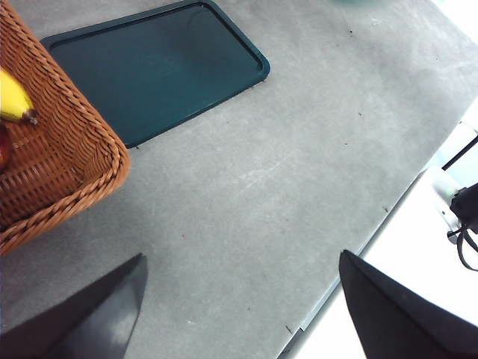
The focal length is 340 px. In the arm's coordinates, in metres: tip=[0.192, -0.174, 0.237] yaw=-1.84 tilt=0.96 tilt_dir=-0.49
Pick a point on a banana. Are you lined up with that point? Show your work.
Banana: at (17, 108)
Going straight down, the gripper lands at: (172, 341)
Error right in the image ≈ -0.160 m
Error up in the image ≈ 0.172 m
Image right, in the arm's axes = (cos(yaw), sin(yaw)) = (cos(-1.84), sin(-1.84)) = (-0.266, -0.964)
Image up, in the arm's axes = (-sin(yaw), cos(yaw)) = (0.964, -0.266)
Move = error right × image right + error up × image up = -0.160 × (-0.266, -0.964) + 0.172 × (0.964, -0.266) = (0.208, 0.108) m
Target = tip + move = (0.192, -0.174) + (0.208, 0.108) = (0.400, -0.066) m
Distance to move = √(0.208² + 0.108²) = 0.234 m
Lined up (within 0.02 m)? 0.234 ≥ 0.02, so no
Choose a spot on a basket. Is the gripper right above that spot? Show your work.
Basket: at (70, 160)
Going straight down, the gripper lands at: (172, 341)
Error right in the image ≈ -0.116 m
Error up in the image ≈ 0.150 m
Image right, in the arm's axes = (cos(yaw), sin(yaw)) = (cos(-1.84), sin(-1.84)) = (-0.266, -0.964)
Image up, in the arm's axes = (-sin(yaw), cos(yaw)) = (0.964, -0.266)
Move = error right × image right + error up × image up = -0.116 × (-0.266, -0.964) + 0.150 × (0.964, -0.266) = (0.175, 0.072) m
Target = tip + move = (0.192, -0.174) + (0.175, 0.072) = (0.367, -0.102) m
Distance to move = √(0.175² + 0.072²) = 0.189 m
Lined up (within 0.02 m)? 0.189 ≥ 0.02, so no
